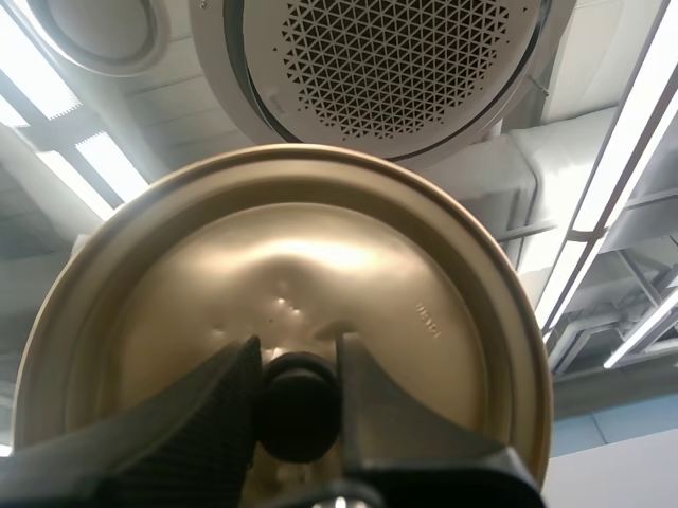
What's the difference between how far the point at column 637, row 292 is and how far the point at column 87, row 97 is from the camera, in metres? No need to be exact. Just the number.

2.5

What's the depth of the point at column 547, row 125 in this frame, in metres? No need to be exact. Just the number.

2.0

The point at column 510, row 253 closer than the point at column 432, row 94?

Nope

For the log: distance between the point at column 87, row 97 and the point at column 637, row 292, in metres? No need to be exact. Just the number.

4.1

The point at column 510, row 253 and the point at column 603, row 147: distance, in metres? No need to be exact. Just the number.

0.8

